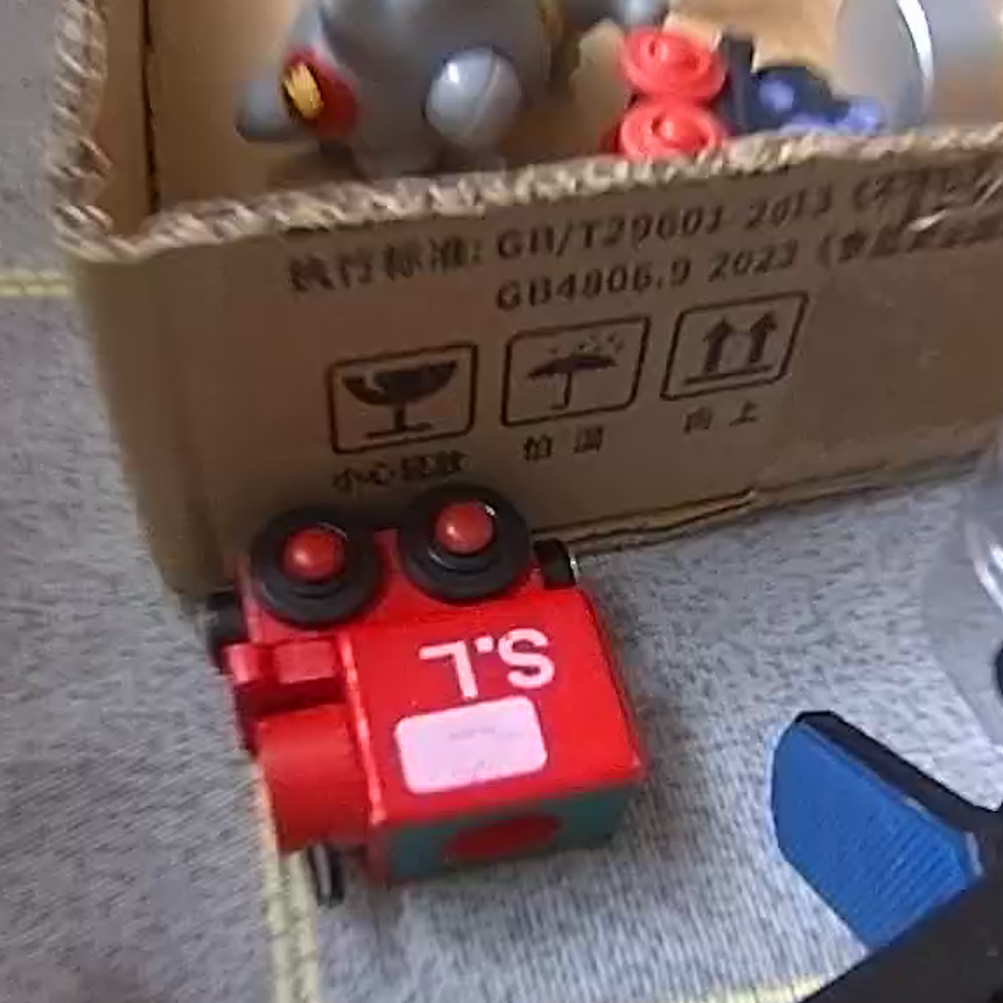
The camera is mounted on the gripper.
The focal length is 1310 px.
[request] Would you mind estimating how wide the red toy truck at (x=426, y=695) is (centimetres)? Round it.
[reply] 5 centimetres
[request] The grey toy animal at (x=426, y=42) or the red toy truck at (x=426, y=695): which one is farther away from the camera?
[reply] the grey toy animal
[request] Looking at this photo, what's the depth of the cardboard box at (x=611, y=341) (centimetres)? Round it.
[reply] 17 centimetres
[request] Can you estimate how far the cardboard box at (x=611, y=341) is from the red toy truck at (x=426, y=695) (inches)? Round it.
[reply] 2 inches
